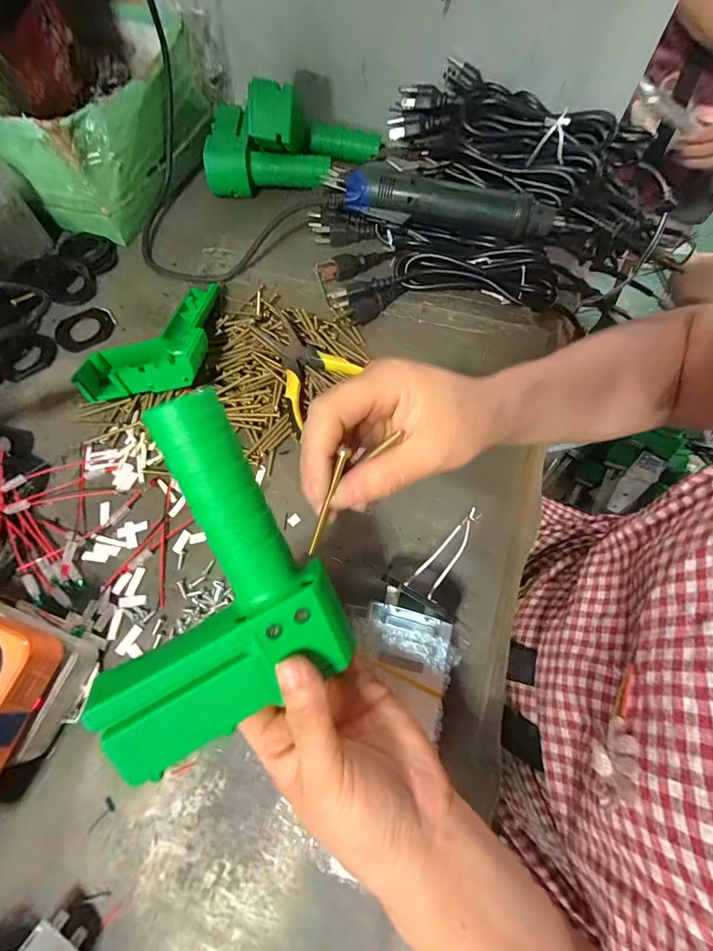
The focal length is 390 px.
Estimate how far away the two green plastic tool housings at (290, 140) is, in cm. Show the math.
Endpoints: (203, 163), (381, 137)
True size ≈ 21.5 cm
Size in pixels = √((381 - 203)² + (163 - 137)²) = 180 px
Depth = focal length × true size / size in pixels = 390 × 21.5 / 180 = 46.6 cm
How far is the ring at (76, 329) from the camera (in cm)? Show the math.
Endpoints: (56, 343), (114, 317)
True size ≈ 6.9 cm
Size in pixels = √((114 - 56)² + (343 - 317)²) = 64 px
Depth = focal length × true size / size in pixels = 390 × 6.9 / 64 = 42.0 cm
